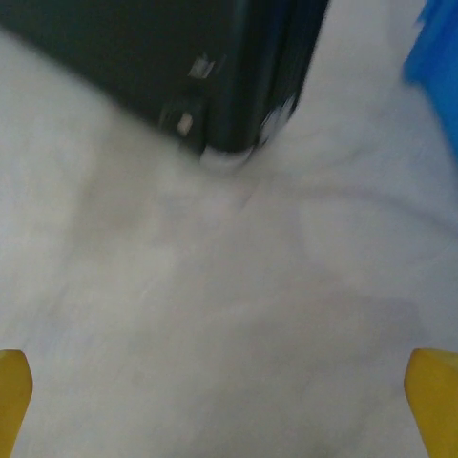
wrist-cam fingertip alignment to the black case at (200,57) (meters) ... left: 0.005 and up: 0.069
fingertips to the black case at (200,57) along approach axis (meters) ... 0.074
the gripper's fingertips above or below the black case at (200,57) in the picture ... below
